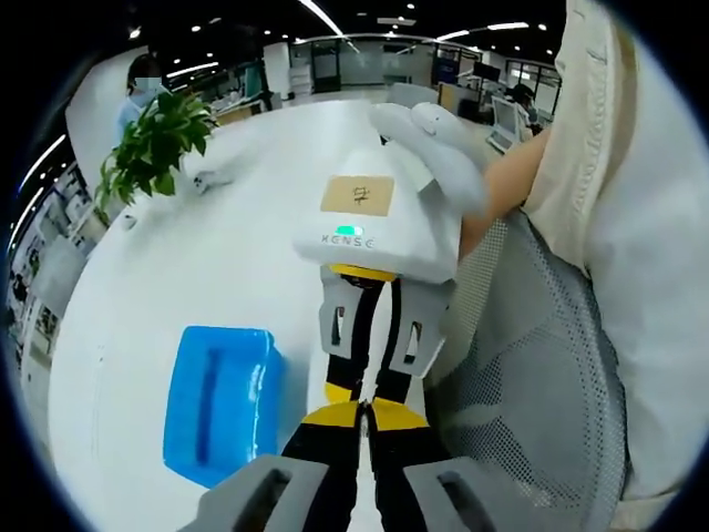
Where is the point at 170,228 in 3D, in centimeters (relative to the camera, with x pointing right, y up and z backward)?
(-48.5, 14.6, -40.8)

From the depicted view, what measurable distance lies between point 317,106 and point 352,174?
140.3 cm

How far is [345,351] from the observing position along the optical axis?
0.149 m

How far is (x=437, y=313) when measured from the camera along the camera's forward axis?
13.2 centimetres

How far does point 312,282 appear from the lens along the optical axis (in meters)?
0.306

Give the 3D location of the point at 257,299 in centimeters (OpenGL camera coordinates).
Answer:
(-14.8, -1.5, -29.1)

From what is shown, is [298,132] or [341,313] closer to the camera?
[341,313]

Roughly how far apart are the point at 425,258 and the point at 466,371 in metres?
0.220

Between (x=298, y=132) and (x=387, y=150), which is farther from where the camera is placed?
(x=298, y=132)

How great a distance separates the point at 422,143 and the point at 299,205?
0.390 meters

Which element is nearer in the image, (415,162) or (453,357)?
(415,162)

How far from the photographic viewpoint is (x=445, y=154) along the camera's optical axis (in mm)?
62

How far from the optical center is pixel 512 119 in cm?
105.4

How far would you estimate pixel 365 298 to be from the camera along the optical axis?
14.7 centimetres

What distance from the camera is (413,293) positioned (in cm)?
13.4

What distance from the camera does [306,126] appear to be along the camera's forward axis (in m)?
0.743

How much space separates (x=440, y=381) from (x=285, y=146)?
0.753 metres

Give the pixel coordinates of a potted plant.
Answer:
(153, 140)
